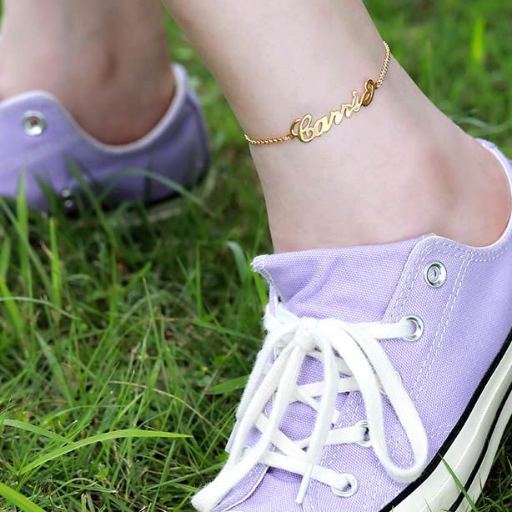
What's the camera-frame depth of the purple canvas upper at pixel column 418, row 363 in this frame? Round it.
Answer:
I'd estimate 68 centimetres.
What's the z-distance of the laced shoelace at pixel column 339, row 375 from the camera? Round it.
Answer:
Its depth is about 67 centimetres.
